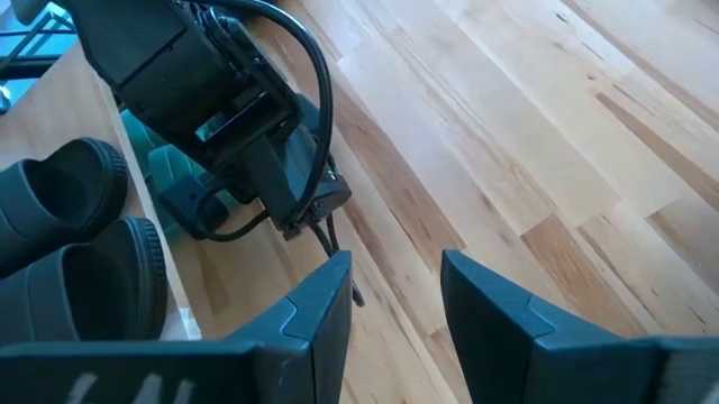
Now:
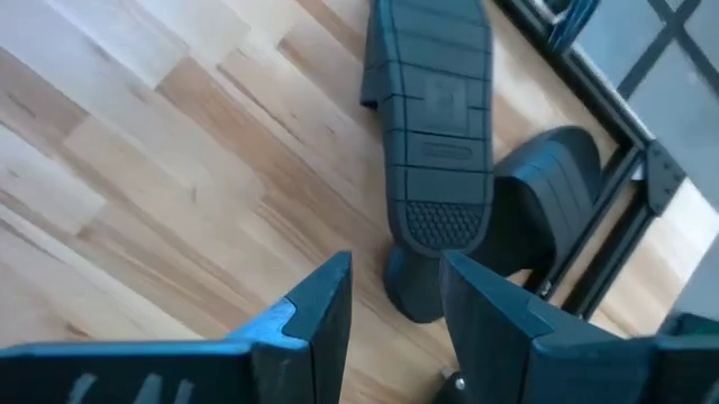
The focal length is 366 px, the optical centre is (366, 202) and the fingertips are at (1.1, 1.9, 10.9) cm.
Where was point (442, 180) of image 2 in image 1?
out of view
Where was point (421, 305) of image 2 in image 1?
out of view
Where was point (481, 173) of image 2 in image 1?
out of view
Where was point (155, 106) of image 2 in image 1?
[517, 250]
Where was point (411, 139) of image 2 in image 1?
out of view
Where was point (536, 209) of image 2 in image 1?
out of view
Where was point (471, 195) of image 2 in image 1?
out of view
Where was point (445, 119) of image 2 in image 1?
out of view
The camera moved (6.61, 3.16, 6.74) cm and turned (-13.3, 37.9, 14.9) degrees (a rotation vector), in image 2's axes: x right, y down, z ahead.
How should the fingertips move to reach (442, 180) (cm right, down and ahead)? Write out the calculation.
Match in image 1: out of view, so can't triangulate
Depth by eye: about 27.1 cm
Right of the camera = (x - centre x) * depth / focal length = (442 - 366) * 27.1 / 366 = 5.6 cm
Down from the camera = (y - centre y) * depth / focal length = (180 - 202) * 27.1 / 366 = -1.6 cm
From the fingertips = (right, down, depth) - fingertips = (5.6, -1.6, 27.1) - (1.1, 1.9, 10.9) = (4.5, -3.5, 16.2) cm
Between the fingers? no
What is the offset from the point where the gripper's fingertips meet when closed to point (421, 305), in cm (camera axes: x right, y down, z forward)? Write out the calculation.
Match in image 1: out of view, so can't triangulate
Depth by eye: about 31.6 cm
Right of the camera = (x - centre x) * depth / focal length = (421 - 366) * 31.6 / 366 = 4.7 cm
Down from the camera = (y - centre y) * depth / focal length = (305 - 202) * 31.6 / 366 = 8.9 cm
From the fingertips = (right, down, depth) - fingertips = (4.7, 8.9, 31.6) - (1.1, 1.9, 10.9) = (3.6, 7.0, 20.7) cm
Between the fingers? no
